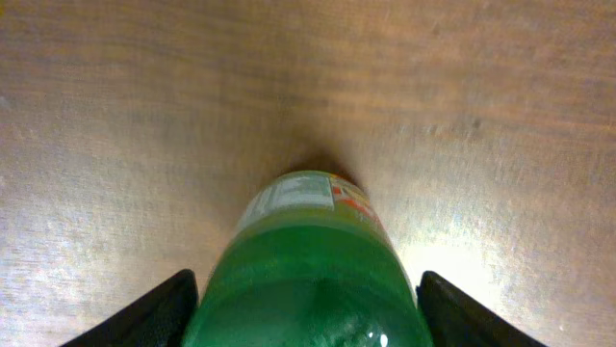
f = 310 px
Quick one: depth of the spot at (343, 77) (centimeters)? Reply in plain English.

The spot at (343, 77) sits about 14.0 cm away.

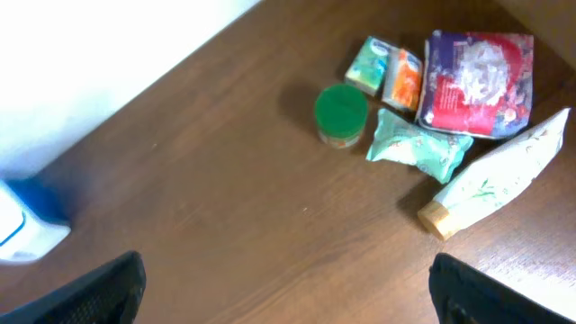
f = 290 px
Quick one: depth of the spot at (418, 163) (centimeters)? Reply in plain English.

The spot at (418, 163) sits about 39.2 cm away.

